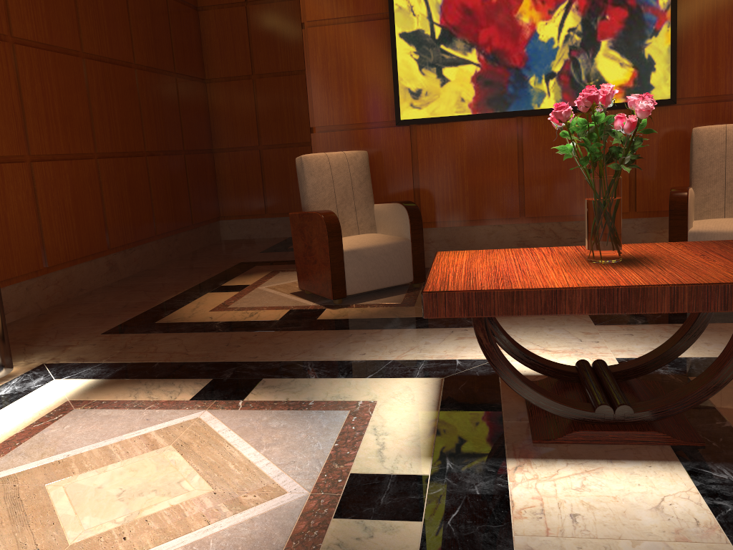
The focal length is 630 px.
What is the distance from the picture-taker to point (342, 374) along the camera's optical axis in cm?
280

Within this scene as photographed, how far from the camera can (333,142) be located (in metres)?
5.00

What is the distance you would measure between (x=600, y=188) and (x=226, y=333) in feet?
7.42

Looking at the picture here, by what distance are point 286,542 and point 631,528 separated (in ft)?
2.84

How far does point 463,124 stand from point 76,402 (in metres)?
3.30

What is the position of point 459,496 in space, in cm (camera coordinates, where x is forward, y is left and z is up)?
(177, -26, -69)

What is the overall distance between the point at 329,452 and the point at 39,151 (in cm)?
356

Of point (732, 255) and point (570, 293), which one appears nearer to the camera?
point (570, 293)

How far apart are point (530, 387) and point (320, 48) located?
141 inches

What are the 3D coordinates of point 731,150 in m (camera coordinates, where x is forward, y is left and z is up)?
(4.03, -2.32, 0.63)

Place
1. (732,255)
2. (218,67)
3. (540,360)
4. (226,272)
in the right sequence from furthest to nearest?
(218,67) > (226,272) > (540,360) > (732,255)

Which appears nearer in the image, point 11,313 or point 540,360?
point 540,360

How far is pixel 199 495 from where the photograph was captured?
188 cm

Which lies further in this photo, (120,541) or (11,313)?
(11,313)

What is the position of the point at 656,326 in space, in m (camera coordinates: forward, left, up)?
(3.15, -1.44, -0.38)

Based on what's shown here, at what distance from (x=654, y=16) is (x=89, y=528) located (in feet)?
14.8

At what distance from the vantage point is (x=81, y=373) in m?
3.07

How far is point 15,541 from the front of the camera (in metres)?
1.71

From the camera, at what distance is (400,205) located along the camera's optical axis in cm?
433

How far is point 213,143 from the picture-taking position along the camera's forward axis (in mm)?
7459

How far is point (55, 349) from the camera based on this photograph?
3.50 m

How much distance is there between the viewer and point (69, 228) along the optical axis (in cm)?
482

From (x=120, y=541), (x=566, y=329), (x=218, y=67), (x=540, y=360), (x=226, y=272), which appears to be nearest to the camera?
(x=120, y=541)
